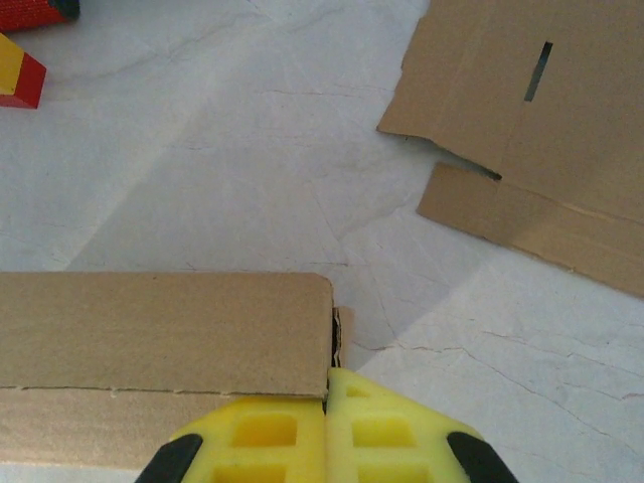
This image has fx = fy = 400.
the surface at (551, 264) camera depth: 9.1 in.
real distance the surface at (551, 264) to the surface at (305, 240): 5.8 in.
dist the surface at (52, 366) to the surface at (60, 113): 9.7 in.
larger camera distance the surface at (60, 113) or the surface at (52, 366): The surface at (60, 113).
